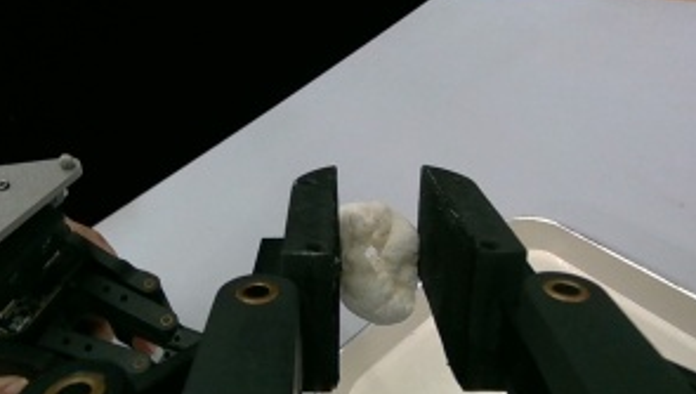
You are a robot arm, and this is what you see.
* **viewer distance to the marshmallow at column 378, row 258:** 9 cm.
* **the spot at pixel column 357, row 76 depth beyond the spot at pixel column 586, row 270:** 26 cm.
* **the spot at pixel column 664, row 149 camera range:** 28 cm.
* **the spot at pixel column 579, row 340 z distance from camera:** 6 cm.
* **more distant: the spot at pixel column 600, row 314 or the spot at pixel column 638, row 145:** The spot at pixel column 638, row 145.
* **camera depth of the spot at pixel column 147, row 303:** 23 cm.
